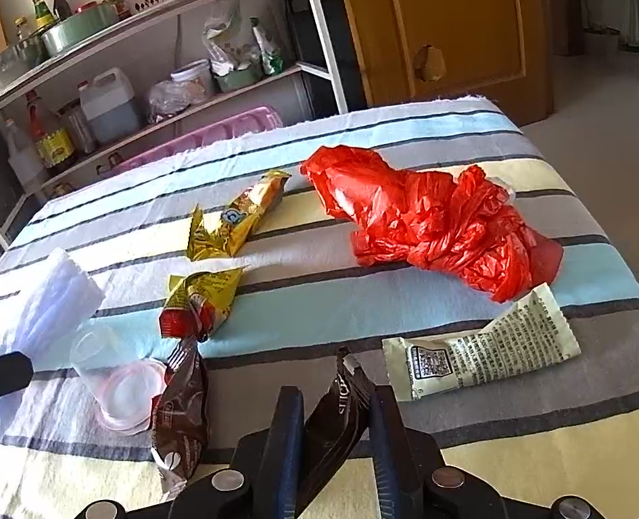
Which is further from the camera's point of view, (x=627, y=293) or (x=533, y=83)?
(x=533, y=83)

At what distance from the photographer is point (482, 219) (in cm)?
16.9

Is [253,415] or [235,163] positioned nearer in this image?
[253,415]

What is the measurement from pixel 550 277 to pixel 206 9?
138.8 cm

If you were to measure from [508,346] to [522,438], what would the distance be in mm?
36

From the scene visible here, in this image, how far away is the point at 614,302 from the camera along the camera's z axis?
0.16 m

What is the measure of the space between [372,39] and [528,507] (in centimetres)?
124.3

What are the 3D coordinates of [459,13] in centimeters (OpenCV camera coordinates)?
(43.4, -79.8, 110.9)

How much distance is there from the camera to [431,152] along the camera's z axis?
1.022 ft

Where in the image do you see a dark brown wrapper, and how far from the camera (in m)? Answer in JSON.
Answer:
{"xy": [335, 424], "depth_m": 0.107}

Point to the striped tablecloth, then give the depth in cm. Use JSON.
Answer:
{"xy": [538, 451], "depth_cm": 12.3}

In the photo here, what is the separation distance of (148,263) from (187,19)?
122.9 cm

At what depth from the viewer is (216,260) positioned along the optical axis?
26.7 cm

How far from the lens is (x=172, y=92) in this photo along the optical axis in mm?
1132

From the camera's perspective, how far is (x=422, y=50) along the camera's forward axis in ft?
3.77

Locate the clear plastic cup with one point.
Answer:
[119,377]

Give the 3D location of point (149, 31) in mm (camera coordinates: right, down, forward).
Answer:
(-555, -759, 1139)

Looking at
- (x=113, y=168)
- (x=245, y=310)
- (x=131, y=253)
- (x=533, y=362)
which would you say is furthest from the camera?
(x=113, y=168)

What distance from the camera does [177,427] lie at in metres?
0.16

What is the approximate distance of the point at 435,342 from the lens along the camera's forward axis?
16.1cm

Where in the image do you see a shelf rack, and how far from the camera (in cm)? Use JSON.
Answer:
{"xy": [132, 66], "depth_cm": 116.8}
